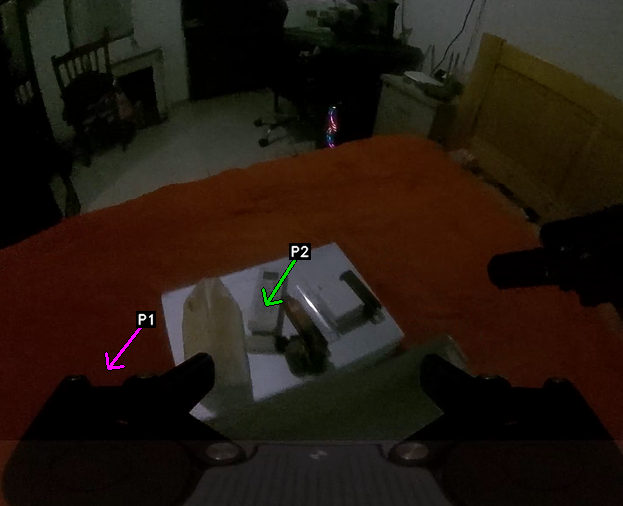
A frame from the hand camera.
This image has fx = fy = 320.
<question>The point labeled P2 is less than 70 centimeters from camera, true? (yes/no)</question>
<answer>Yes</answer>
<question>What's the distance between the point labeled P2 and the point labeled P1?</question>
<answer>~30.3 centimeters</answer>
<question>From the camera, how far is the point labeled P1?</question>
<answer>~44.8 centimeters</answer>
